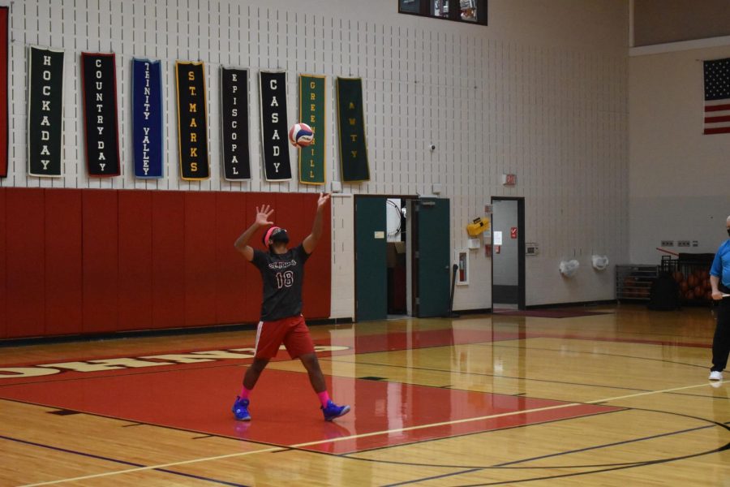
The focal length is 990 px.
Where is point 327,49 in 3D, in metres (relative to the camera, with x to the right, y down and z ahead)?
(-0.89, -4.60, 23.39)

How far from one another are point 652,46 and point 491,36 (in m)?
6.52

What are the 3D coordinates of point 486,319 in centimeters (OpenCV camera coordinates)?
(308, 192, 2505)

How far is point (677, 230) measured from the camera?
30031mm

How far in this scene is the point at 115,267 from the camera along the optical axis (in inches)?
782

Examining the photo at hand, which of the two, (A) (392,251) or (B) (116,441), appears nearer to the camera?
(B) (116,441)

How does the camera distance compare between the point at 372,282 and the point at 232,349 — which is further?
the point at 372,282

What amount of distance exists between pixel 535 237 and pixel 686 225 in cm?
503

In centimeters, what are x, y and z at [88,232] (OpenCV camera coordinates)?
(-544, -22, 1945)

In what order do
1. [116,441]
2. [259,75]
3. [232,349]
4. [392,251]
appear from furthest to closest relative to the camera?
[392,251] > [259,75] > [232,349] > [116,441]

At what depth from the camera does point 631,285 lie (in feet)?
100

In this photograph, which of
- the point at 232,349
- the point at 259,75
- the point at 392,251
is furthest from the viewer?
the point at 392,251

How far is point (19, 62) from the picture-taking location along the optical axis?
18625 millimetres

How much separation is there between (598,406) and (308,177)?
12.5m

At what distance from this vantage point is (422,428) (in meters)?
10.1

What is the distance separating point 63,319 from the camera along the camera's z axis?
19109 mm

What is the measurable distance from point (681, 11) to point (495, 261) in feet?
31.1

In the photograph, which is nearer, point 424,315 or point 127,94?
point 127,94

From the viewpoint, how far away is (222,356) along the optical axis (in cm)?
1691

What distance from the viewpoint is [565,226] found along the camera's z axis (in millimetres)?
29203

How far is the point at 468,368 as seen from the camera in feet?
50.2

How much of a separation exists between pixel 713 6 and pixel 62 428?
25.0 meters

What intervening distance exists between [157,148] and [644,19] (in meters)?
17.4
